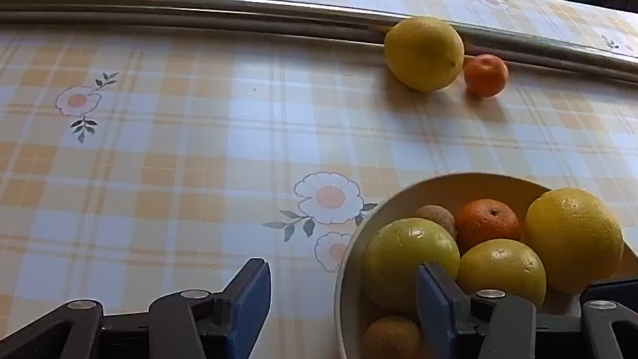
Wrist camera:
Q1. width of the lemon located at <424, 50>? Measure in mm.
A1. 59 mm

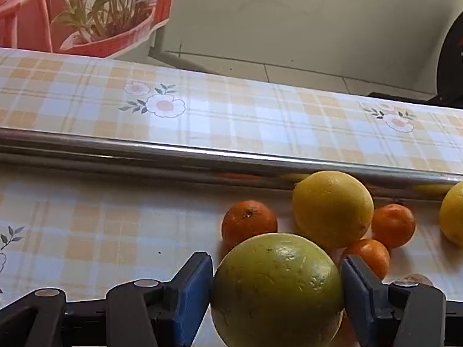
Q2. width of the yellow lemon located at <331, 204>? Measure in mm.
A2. 57 mm

